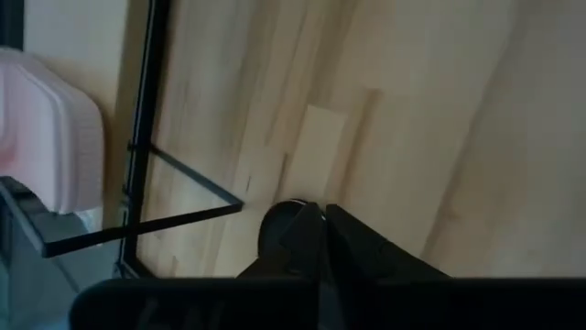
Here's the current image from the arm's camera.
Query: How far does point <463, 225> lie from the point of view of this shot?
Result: 211mm or so.
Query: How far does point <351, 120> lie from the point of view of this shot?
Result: 256mm or so.
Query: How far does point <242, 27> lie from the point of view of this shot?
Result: 323mm or so.
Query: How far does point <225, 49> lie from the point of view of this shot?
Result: 339mm or so.
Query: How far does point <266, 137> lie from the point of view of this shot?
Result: 310mm or so.
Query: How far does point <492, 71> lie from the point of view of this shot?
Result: 197mm or so.
